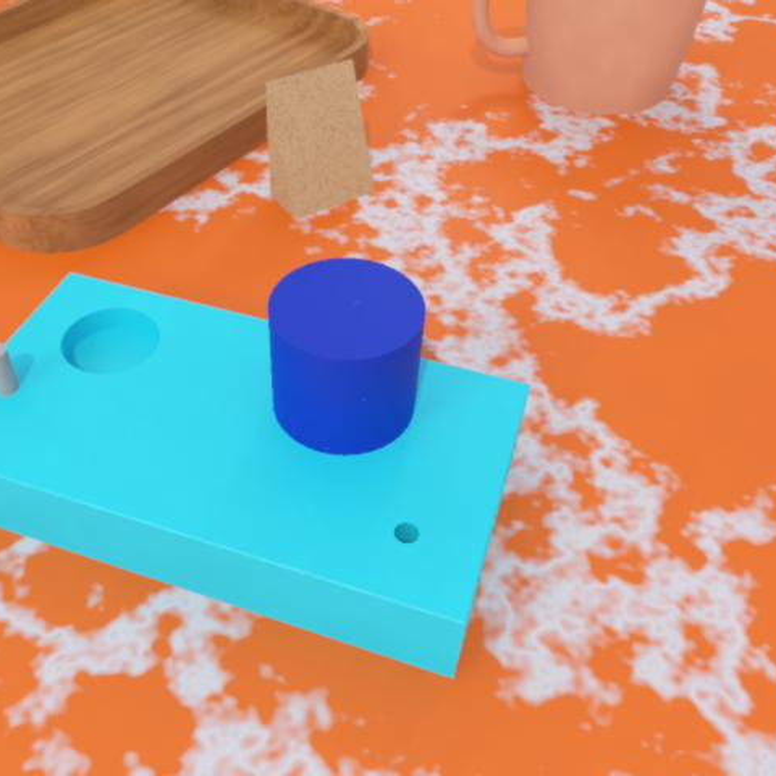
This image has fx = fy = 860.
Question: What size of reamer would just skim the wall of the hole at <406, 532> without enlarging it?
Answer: 0.7 cm

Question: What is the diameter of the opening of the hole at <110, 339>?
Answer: 3.4 cm

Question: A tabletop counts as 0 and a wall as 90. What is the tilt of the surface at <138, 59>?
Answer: 0 degrees

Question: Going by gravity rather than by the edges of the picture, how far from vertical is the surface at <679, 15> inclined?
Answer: 3 degrees

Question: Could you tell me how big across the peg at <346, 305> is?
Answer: 4.6 cm

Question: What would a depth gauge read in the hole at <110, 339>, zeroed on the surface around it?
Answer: 0.9 cm

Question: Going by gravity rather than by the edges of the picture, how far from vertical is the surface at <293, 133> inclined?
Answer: 22 degrees

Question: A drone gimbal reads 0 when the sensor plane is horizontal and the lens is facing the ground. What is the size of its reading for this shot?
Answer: 45 degrees

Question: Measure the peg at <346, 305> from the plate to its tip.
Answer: 4.1 cm

